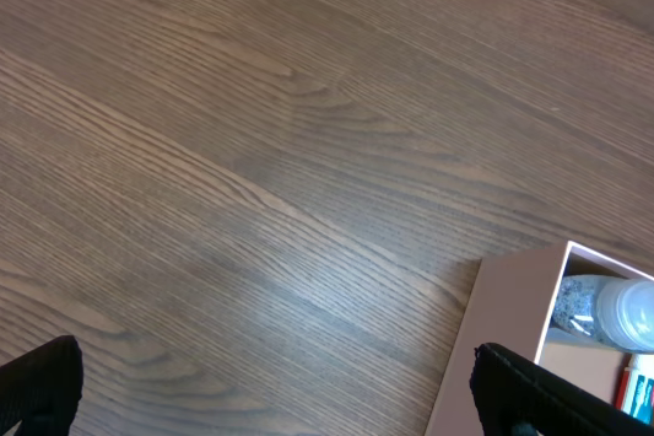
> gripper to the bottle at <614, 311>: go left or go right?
Right.
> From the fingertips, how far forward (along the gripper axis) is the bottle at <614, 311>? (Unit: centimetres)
12.0 cm.
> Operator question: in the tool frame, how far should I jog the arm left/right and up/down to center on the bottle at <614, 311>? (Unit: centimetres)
Right 20.3 cm; down 8.6 cm.
